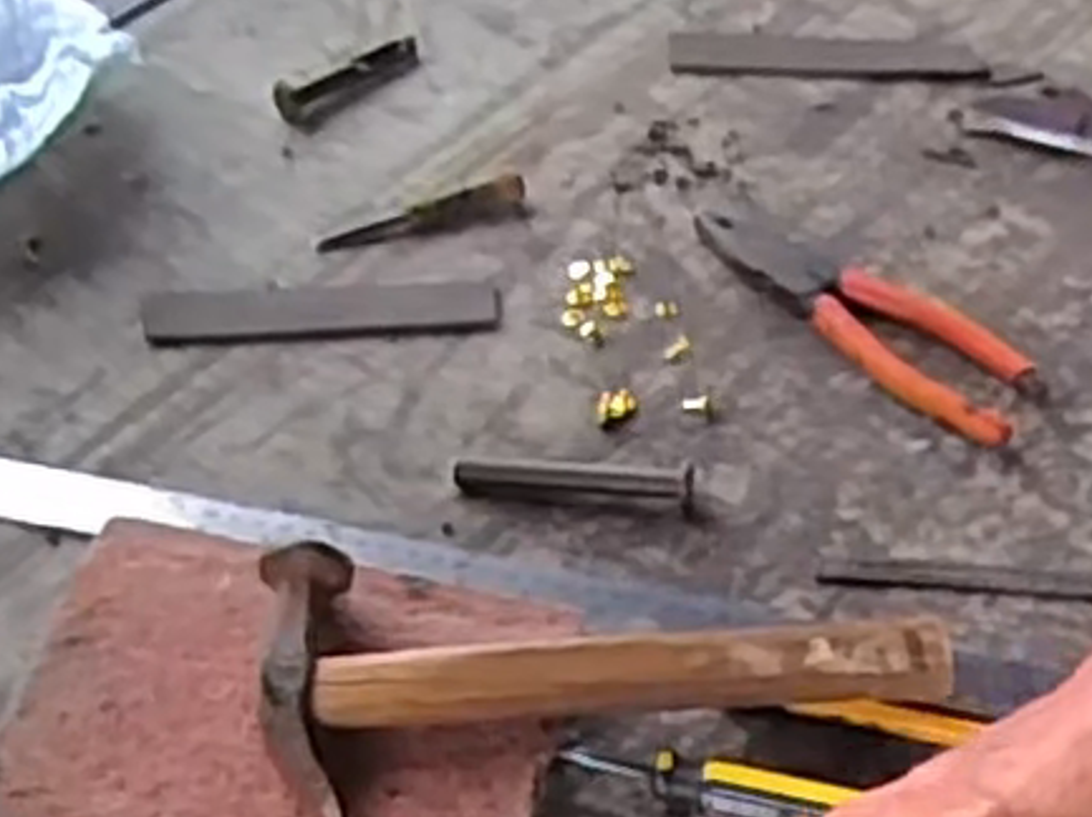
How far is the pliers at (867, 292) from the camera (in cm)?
70.6
